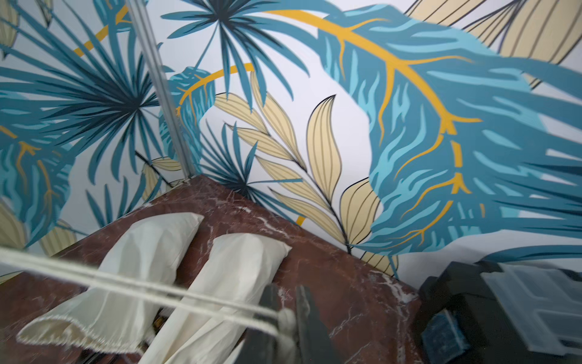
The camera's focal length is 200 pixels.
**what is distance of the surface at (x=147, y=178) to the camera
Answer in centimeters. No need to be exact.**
I'd estimate 73 cm.

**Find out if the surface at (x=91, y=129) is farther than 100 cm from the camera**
no

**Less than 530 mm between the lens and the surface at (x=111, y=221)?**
no

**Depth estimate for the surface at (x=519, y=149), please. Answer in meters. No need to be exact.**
Looks like 0.27 m.

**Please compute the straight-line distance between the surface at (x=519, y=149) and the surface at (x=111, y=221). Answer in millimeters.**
Looks like 984 mm.

